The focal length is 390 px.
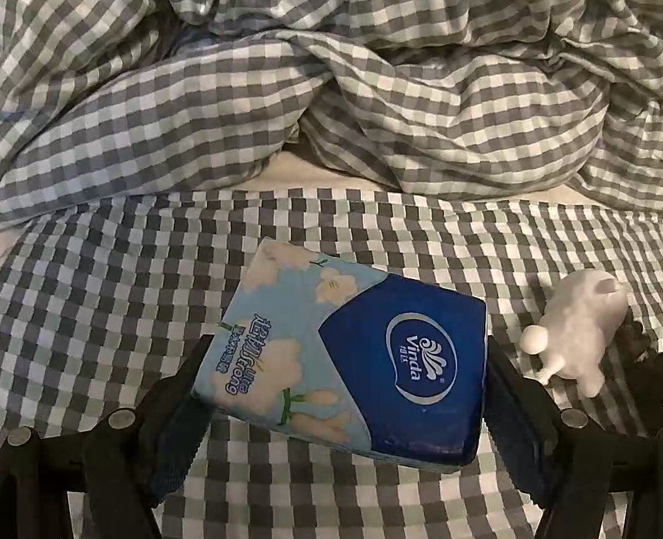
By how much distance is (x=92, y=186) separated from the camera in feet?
0.681

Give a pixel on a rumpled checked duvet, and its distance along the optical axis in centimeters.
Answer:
[362,29], 21.8 centimeters

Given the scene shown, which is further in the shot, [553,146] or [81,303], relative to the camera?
[553,146]

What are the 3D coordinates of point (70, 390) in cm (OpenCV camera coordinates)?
(-13.1, 6.3, 15.6)

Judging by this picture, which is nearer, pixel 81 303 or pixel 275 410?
pixel 275 410

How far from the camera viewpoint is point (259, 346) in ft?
0.319

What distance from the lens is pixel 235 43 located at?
0.208 metres

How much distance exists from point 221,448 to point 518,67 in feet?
1.005

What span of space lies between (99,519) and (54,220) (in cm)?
22.5

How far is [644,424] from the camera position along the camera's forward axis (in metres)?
0.164

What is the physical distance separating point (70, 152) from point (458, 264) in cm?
25.3

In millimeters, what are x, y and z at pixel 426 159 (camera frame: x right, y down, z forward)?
(63, -73, 246)

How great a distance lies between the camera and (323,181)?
269 mm

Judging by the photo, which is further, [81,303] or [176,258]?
[176,258]

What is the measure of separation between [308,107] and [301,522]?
0.231 m

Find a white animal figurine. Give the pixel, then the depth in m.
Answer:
[582,332], 0.170 m

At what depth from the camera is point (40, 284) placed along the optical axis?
0.593ft

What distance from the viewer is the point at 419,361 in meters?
0.096

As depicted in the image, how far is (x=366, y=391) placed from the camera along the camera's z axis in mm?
91
